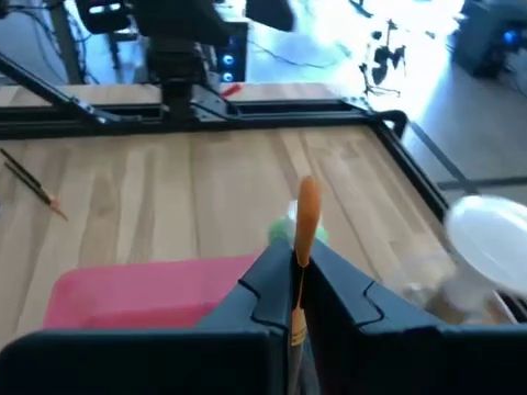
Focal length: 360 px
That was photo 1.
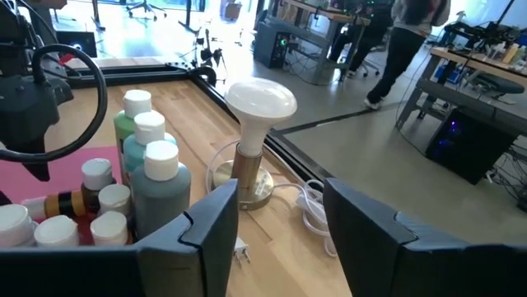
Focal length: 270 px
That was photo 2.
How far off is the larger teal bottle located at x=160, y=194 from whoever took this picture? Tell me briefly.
Roughly 21.4 cm from the viewpoint.
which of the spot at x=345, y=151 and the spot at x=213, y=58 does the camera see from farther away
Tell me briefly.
The spot at x=213, y=58.
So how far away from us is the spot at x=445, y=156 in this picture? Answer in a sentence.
The spot at x=445, y=156 sits about 233.3 cm away.
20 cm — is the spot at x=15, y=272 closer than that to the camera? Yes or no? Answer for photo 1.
No.
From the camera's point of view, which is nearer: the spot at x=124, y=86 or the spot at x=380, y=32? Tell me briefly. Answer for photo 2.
the spot at x=124, y=86
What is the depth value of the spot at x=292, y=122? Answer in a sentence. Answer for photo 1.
I'd say 67.4 cm.
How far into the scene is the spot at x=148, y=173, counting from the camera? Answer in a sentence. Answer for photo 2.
I'd estimate 21.0 cm.
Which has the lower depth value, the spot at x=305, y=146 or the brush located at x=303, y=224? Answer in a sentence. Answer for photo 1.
The brush located at x=303, y=224 is closest.
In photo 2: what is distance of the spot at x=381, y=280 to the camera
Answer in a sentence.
It's 6.7 cm away.
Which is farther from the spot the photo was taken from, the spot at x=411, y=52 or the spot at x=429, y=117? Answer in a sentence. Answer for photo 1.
The spot at x=411, y=52 lies farther out.
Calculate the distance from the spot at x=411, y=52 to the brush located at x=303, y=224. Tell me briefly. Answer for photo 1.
Estimated: 392.3 cm.
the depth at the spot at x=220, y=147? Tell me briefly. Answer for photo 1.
About 61.5 cm from the camera.
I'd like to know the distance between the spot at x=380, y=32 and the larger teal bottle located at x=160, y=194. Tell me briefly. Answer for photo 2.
About 393.1 cm.
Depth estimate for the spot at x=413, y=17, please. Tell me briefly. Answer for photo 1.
Approximately 383.9 cm.
